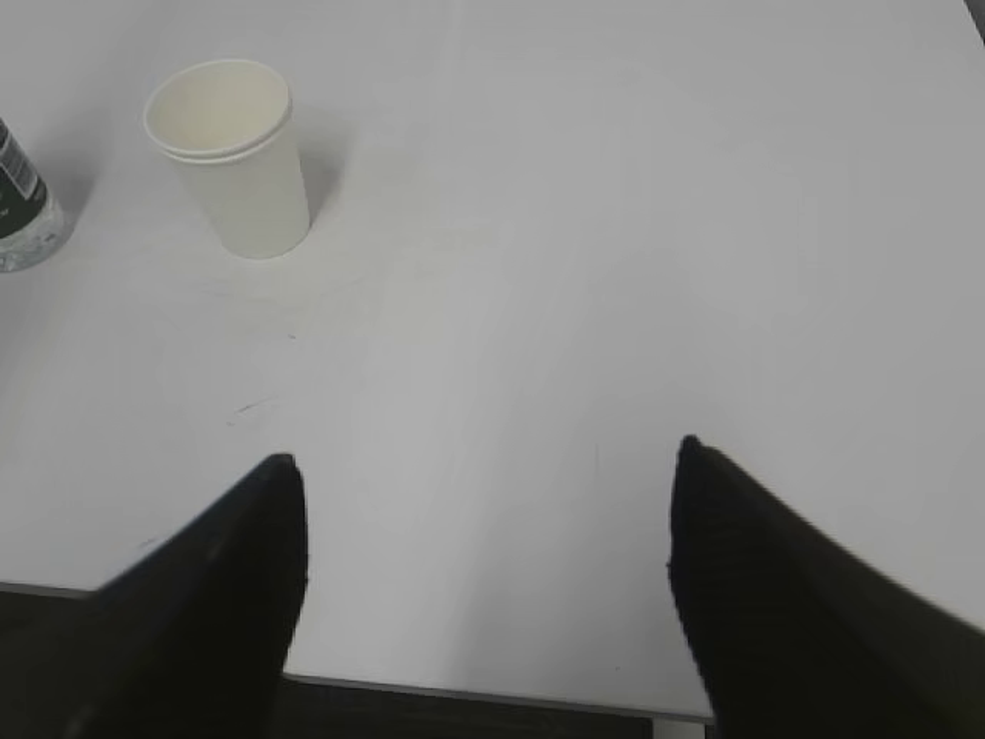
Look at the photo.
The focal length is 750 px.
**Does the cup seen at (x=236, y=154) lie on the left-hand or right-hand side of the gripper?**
left

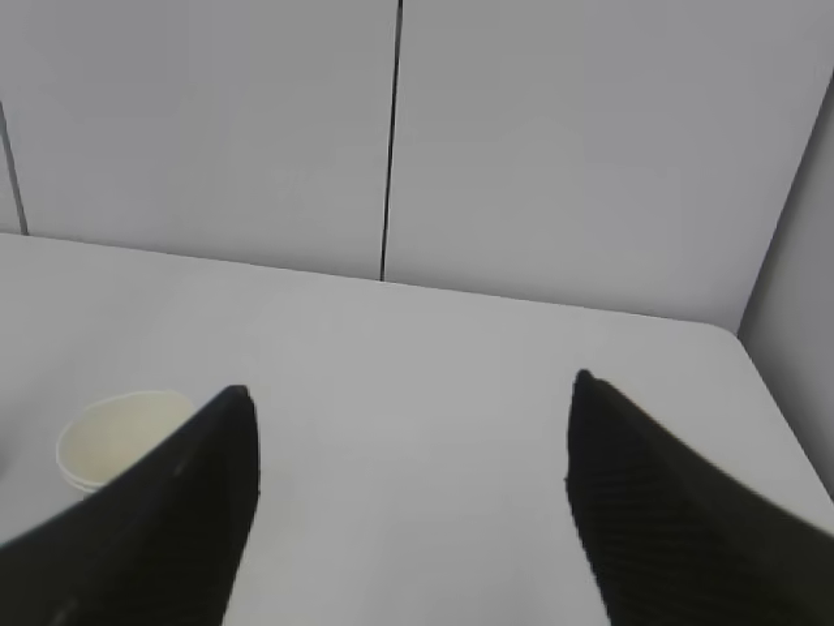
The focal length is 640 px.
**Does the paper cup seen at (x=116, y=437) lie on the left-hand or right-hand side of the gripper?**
left

